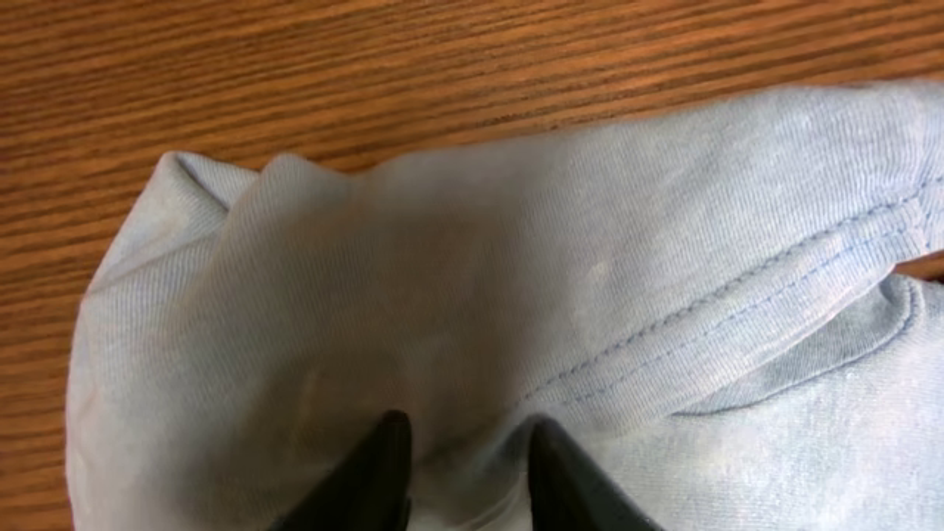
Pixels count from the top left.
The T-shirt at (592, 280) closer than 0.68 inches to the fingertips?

nope

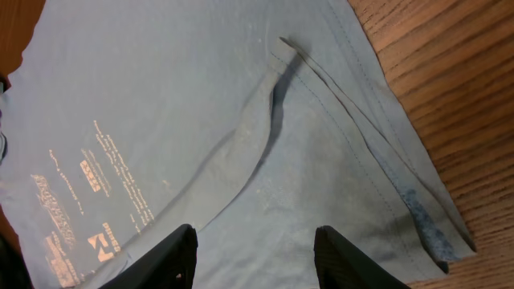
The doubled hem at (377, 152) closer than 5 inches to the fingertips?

yep

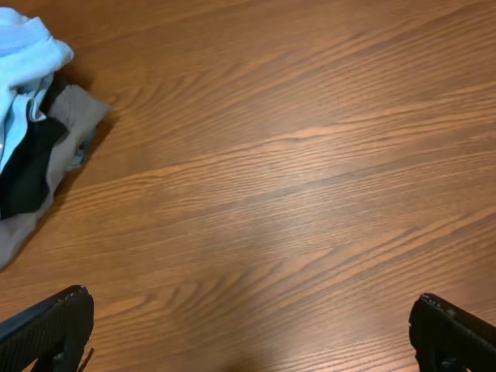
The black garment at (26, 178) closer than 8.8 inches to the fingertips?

nope

